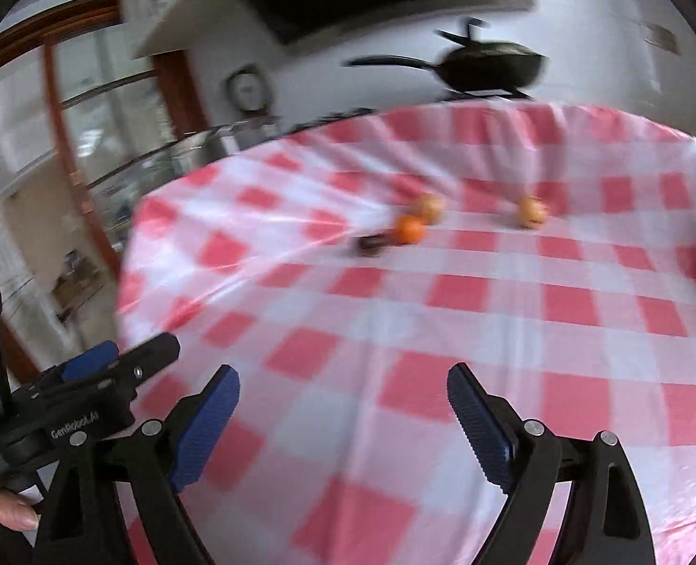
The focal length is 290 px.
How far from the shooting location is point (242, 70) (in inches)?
37.59

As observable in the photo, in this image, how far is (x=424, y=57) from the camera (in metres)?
0.723

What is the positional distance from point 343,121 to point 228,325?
0.364 meters

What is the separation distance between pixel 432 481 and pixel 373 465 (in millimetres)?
37

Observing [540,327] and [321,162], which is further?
[321,162]

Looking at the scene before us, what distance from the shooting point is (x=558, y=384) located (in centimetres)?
15.3

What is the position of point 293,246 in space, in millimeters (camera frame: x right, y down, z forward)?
(-80, -54, 420)

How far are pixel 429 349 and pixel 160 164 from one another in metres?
1.658

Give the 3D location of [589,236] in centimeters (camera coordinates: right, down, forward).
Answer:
(32.0, -6.3, 28.2)

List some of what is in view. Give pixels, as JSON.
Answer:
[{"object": "wood-framed glass door", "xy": [112, 126]}]

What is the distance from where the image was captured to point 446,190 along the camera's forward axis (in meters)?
0.414

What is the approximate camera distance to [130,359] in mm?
110

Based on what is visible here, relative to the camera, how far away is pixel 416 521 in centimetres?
11.3

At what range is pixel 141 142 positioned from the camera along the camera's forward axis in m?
1.148

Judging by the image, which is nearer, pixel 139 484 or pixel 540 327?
pixel 139 484

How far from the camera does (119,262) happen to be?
1094 millimetres

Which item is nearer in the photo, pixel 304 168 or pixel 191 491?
pixel 191 491

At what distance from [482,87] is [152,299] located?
28.86 inches
